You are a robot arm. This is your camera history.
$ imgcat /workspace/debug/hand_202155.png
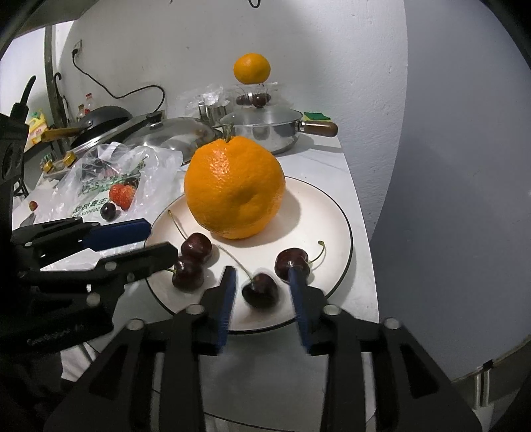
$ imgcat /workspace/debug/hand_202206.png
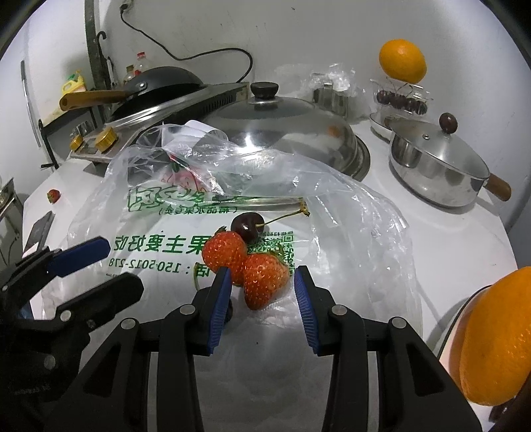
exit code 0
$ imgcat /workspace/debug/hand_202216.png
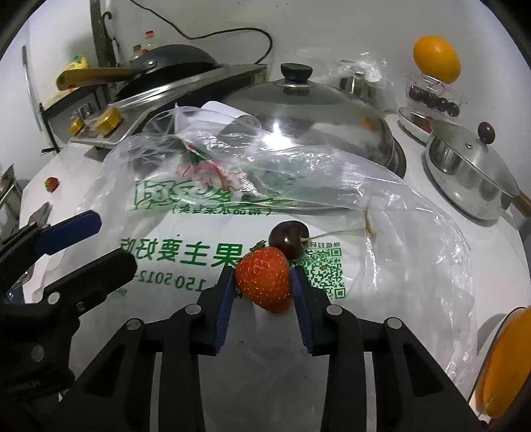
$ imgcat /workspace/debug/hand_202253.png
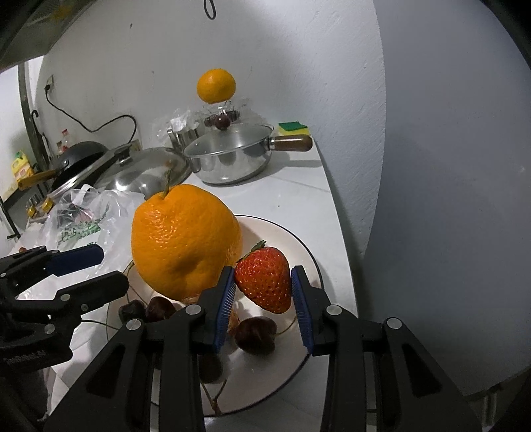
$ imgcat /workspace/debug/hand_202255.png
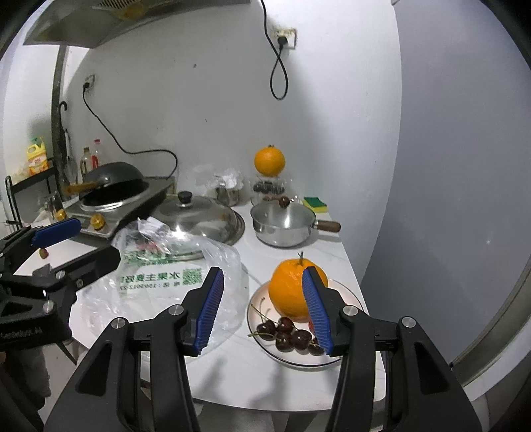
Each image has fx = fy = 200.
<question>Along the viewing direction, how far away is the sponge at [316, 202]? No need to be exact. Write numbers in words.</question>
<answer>seventy-two centimetres</answer>
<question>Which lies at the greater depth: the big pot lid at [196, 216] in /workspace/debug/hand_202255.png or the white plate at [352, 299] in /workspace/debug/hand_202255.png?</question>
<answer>the big pot lid</answer>
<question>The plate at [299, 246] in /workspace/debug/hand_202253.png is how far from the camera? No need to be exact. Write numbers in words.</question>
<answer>sixteen centimetres</answer>
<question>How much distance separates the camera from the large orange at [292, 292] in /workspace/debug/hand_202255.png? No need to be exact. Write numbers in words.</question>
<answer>twenty-six centimetres</answer>
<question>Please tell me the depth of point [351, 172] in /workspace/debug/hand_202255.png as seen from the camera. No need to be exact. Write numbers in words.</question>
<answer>seventy-one centimetres</answer>
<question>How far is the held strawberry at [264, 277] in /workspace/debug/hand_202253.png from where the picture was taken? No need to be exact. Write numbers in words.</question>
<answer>eleven centimetres</answer>
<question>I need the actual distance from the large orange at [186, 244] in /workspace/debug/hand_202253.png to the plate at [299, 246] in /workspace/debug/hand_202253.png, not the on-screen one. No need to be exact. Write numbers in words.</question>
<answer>nine centimetres</answer>
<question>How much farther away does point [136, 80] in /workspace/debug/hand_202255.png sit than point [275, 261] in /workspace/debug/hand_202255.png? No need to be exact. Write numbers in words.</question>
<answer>sixteen centimetres</answer>
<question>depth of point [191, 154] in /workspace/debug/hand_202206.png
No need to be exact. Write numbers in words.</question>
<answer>nineteen centimetres</answer>
